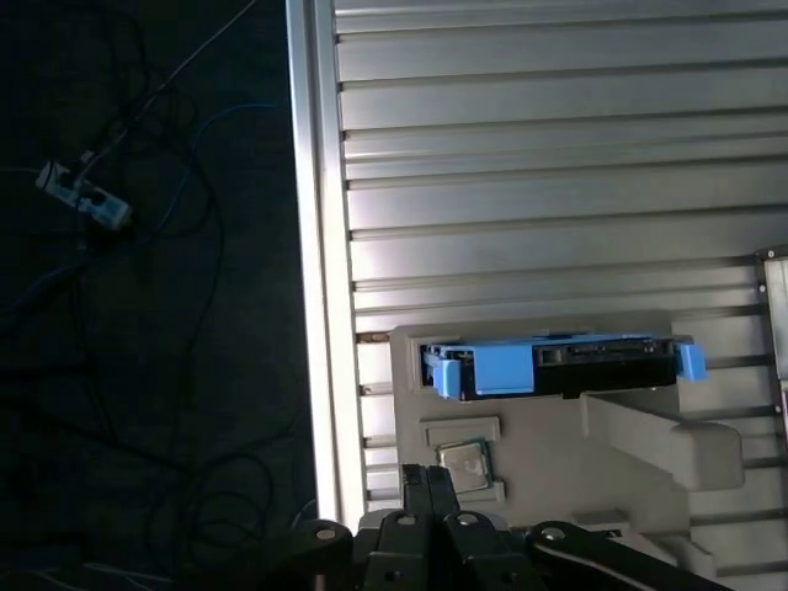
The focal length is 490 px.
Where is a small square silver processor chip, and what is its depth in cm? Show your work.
Position in the image: (466, 461)
Opposite edges: (460, 443), (468, 491)
Apparent size = √((468 − 460)² + (491 − 443)²) = 49 px
True size ≈ 3.5 cm
Distance = focal length × true size ÷ apparent size = 490 × 3.5 ÷ 49 = 35.0 cm
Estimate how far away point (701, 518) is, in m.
0.37
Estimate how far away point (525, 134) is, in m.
0.39
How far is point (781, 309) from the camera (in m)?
0.37
